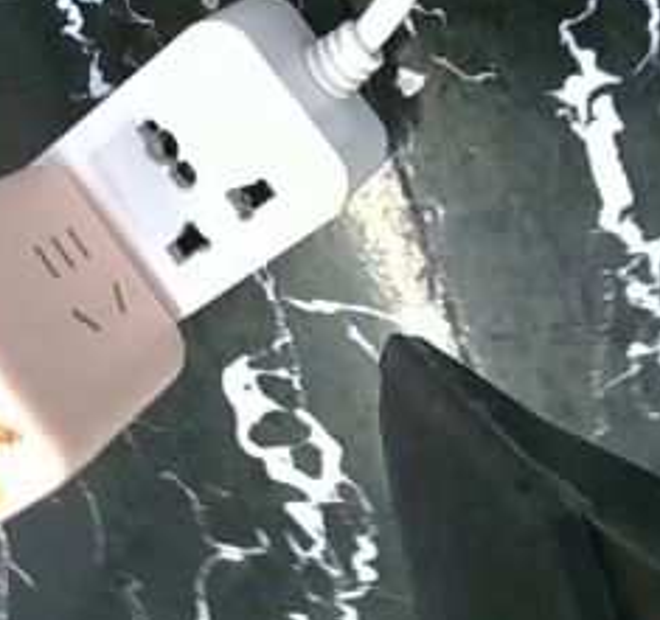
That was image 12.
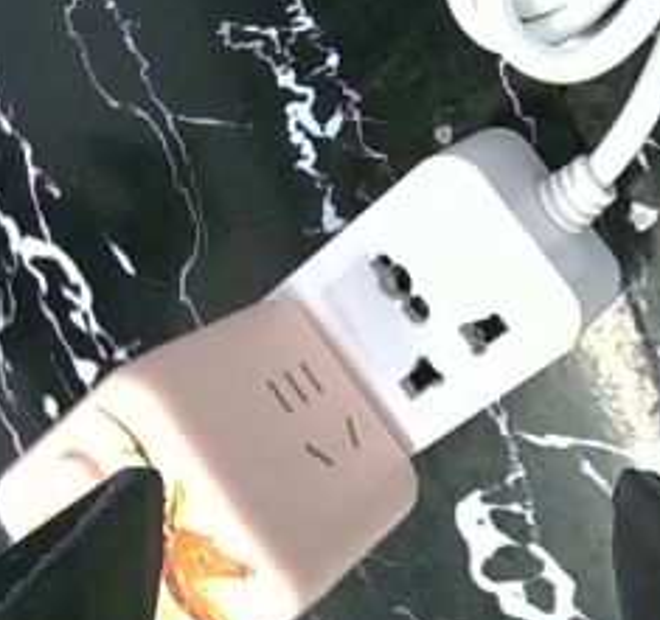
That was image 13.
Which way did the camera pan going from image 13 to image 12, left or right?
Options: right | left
right
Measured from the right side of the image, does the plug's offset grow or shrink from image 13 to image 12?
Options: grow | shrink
grow
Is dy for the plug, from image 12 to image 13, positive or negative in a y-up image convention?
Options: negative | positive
negative
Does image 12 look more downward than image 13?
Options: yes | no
yes
